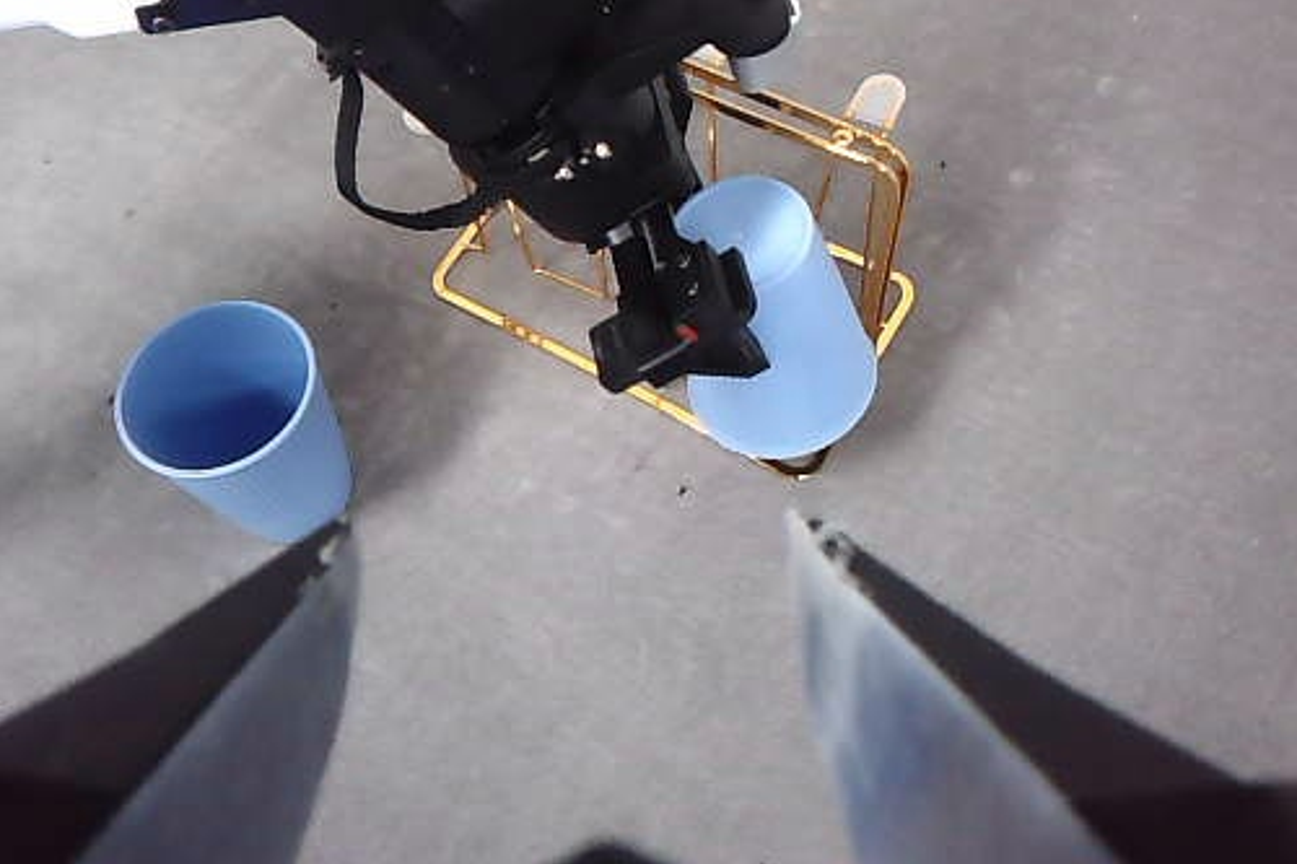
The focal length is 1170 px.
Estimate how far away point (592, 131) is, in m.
0.346
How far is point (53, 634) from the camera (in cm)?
54.3
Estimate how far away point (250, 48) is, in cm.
72.9
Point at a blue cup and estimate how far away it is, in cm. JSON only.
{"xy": [224, 411], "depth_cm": 55.0}
